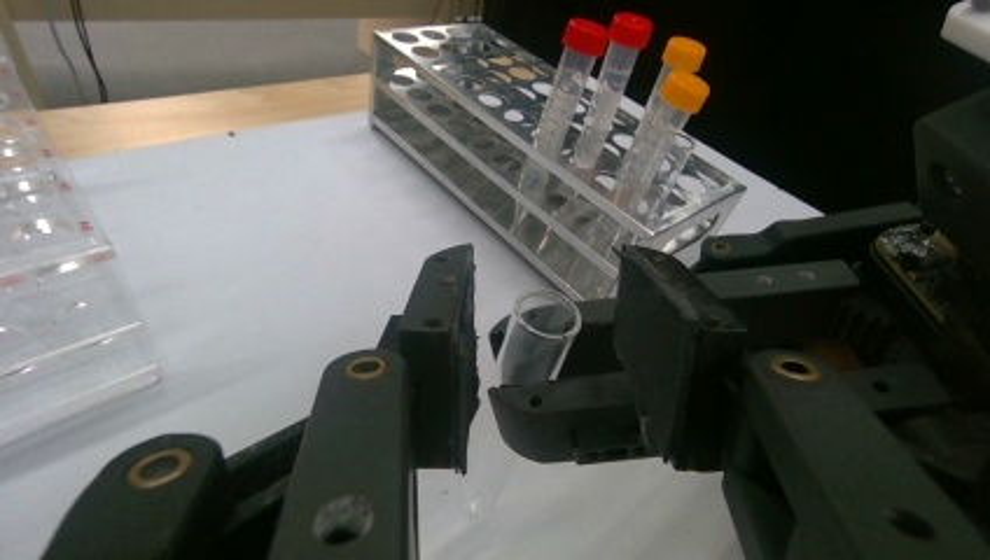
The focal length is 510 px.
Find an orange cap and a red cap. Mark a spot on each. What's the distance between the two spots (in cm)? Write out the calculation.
Orange cap: at (685, 89), depth: about 23.3 cm
Red cap: at (587, 36), depth: about 24.0 cm
Difference across the image: about 5.2 cm
Depth difference = 24.0 - 23.3 = 0.7 cm
Distance = sqrt(difference across the image^2 + depth difference^2) = sqrt(5.2^2 + 0.7^2) = 5.2 cm
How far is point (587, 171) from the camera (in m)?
0.265
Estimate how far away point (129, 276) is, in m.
0.242
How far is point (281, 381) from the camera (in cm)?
22.1
